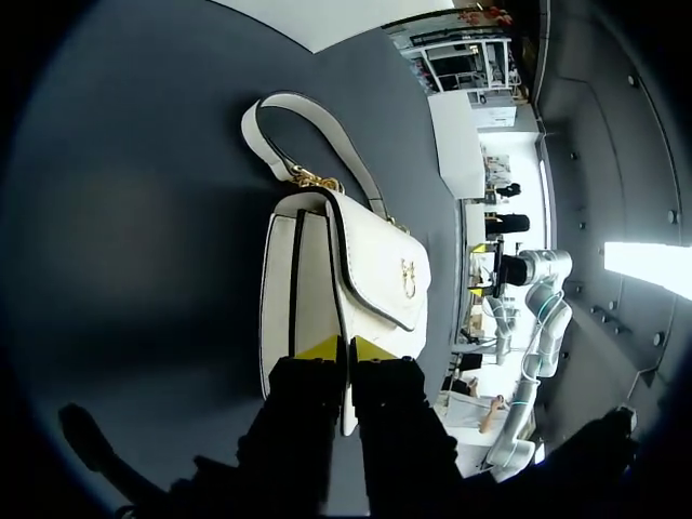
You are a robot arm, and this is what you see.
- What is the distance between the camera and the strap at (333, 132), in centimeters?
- 18.9 centimeters
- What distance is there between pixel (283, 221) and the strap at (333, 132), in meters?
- 0.107 meters
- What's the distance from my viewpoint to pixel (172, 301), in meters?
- 0.093 meters
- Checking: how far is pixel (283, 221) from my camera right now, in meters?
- 0.141 meters
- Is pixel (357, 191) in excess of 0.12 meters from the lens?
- yes
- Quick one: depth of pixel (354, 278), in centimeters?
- 11.4 centimeters
